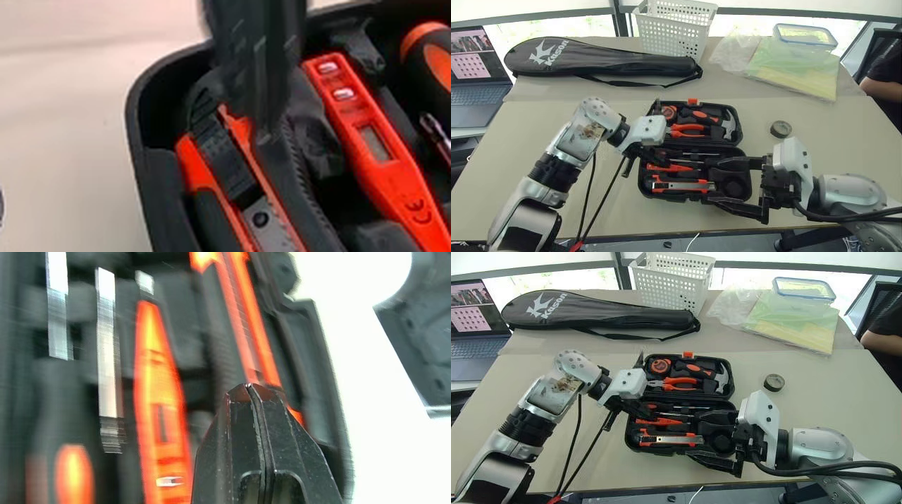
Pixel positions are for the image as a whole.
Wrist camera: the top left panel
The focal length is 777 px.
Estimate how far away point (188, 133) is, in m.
0.26
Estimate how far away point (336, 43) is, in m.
0.28
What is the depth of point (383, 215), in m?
0.24
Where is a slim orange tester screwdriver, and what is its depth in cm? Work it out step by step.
Location: (358, 125)
Endpoints: (366, 197), (416, 166)
Span in the image = sqrt((416 - 366)**2 + (197 - 166)**2) = 59 px
Real span ~ 1.8 cm
Distance from the camera = focal length * real span / span in the image = 777 * 1.8 / 59 = 23.7 cm
